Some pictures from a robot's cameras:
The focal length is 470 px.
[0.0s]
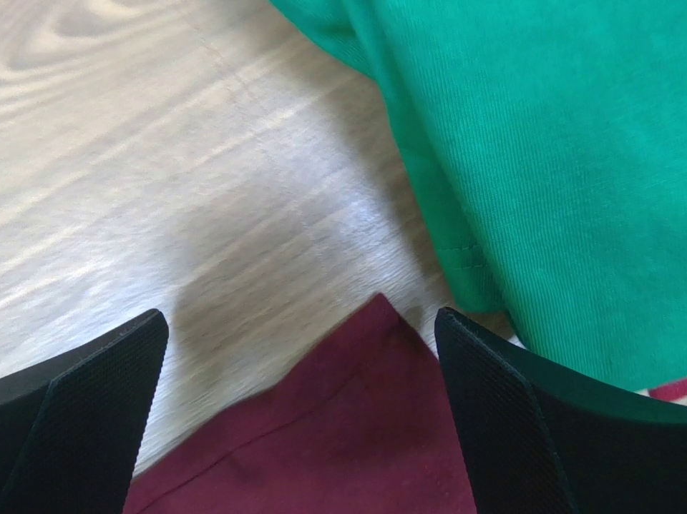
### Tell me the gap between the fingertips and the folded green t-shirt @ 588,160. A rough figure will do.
About 4 in

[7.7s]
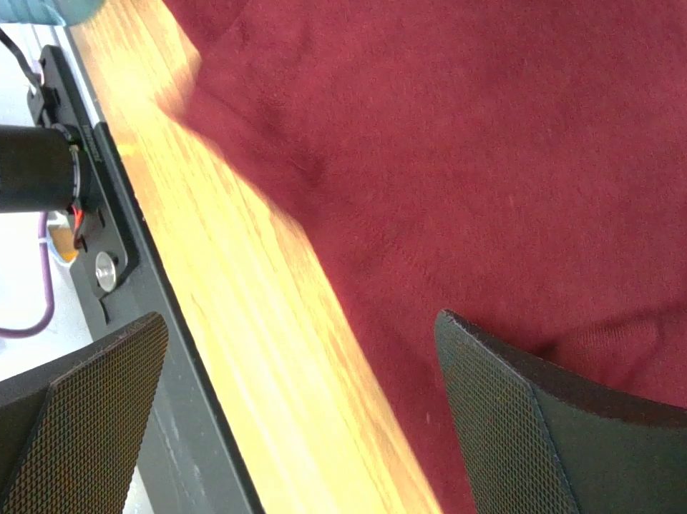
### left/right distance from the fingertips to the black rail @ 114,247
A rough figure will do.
Left: 5 in

